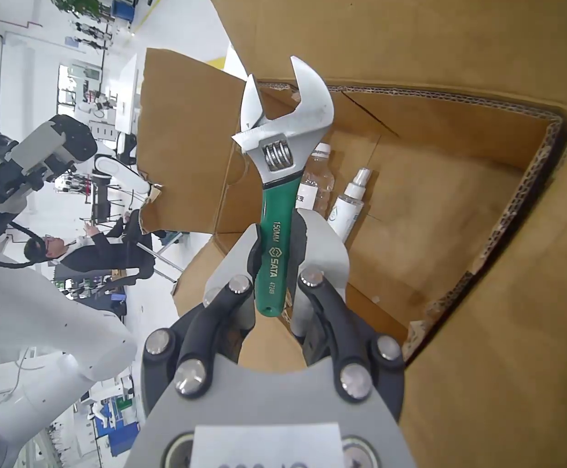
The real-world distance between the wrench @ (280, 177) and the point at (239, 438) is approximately 0.088 metres.
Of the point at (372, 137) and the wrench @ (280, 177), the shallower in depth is the wrench @ (280, 177).
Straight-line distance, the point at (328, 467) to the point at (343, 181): 0.348 metres.
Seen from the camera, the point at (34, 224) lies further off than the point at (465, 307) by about 4.156 metres.
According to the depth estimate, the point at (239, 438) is 0.046 metres from the camera.
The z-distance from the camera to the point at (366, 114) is 0.228 metres.
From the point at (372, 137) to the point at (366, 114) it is 0.097 metres.
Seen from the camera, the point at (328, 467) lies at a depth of 0.043 metres.
